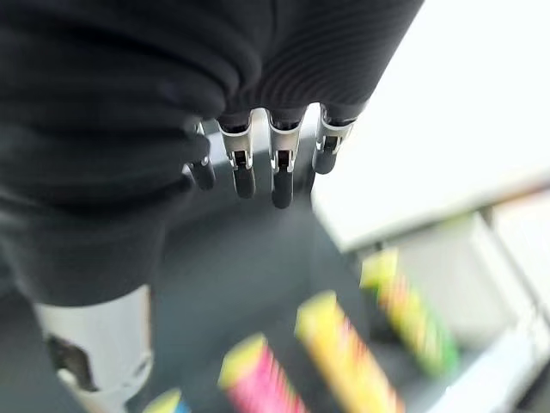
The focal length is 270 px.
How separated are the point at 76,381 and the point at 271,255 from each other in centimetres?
54.9

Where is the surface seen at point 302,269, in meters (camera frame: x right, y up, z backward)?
(0.095, -0.115, -0.628)

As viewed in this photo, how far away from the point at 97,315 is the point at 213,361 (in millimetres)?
514

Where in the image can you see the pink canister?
[257,379]

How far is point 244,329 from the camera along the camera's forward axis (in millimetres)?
550

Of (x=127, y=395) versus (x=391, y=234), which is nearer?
(x=127, y=395)

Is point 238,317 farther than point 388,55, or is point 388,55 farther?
point 238,317

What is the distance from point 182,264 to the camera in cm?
55.1

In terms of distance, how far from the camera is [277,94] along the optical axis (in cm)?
8.0

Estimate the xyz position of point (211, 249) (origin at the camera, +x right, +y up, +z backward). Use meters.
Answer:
(-0.105, -0.061, -0.577)

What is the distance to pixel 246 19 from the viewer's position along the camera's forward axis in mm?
51

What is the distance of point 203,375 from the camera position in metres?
0.504

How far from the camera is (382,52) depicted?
0.220ft

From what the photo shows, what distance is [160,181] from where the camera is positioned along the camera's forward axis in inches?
2.42

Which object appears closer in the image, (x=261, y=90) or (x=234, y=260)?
(x=261, y=90)

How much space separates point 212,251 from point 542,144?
22.62 inches

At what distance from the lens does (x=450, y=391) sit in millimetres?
402

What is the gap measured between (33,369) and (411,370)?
25.57 inches
